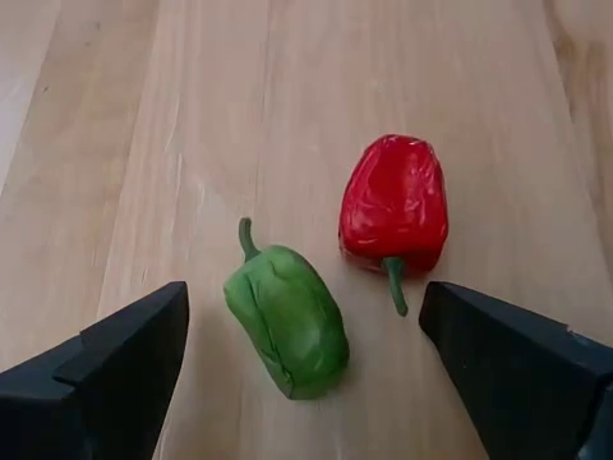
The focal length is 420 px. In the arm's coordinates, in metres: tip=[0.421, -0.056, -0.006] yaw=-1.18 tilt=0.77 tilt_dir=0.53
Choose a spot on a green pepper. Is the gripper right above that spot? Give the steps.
Green pepper: at (286, 318)
Where the gripper would land: (307, 306)
Offset right in the image ~ -0.003 m
Offset up in the image ~ -0.007 m
Image right, in the arm's axes = (cos(yaw), sin(yaw)) = (cos(-1.18), sin(-1.18)) = (0.381, -0.925)
Image up, in the arm's axes = (-sin(yaw), cos(yaw)) = (0.925, 0.381)
Move = offset right * image right + offset up * image up = -0.003 * (0.381, -0.925) + (-0.007) * (0.925, 0.381) = (-0.008, 0.000) m
Target = tip + move = (0.421, -0.056) + (-0.008, 0.000) = (0.413, -0.056) m
Distance to move = sqrt((-0.008)**2 + 0.000**2) = 0.008 m
Lined up (within 0.02 m)? 0.008 < 0.02, so yes
